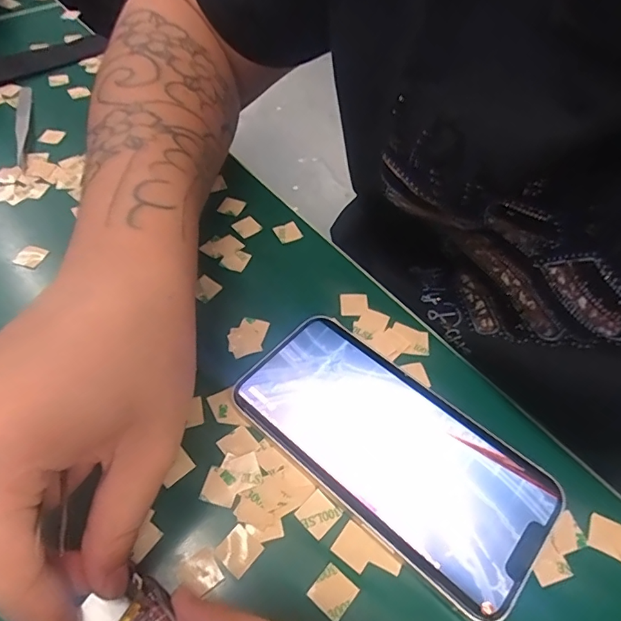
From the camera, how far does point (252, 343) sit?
0.257 meters

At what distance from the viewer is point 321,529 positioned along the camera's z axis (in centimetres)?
20.2

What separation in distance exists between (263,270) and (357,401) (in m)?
0.103

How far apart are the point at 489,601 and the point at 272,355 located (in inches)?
5.43

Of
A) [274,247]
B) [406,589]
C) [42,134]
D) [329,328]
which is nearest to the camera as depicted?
[406,589]

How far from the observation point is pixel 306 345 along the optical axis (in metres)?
0.249

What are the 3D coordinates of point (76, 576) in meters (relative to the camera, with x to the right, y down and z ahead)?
(-0.085, 0.096, 0.173)

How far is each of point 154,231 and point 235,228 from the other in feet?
0.385

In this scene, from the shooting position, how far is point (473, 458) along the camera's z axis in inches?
8.51

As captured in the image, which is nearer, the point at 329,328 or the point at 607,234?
the point at 607,234

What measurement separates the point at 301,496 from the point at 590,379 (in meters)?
0.140

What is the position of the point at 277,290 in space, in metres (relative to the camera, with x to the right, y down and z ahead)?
(-0.019, -0.011, 0.281)

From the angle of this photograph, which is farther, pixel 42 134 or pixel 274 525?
pixel 42 134

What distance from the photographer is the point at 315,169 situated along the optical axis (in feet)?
5.015

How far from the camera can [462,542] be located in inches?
7.64

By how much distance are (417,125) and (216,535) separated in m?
0.200

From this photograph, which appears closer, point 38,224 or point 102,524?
point 102,524

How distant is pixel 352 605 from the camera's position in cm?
18.6

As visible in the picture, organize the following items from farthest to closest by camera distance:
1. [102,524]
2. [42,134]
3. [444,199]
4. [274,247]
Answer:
[42,134] → [274,247] → [444,199] → [102,524]

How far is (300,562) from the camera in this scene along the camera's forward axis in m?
0.195

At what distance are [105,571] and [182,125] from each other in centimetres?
20.5

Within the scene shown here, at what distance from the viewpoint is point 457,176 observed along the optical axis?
20.8 centimetres

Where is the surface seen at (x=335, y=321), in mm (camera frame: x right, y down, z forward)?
(14, 6, 269)
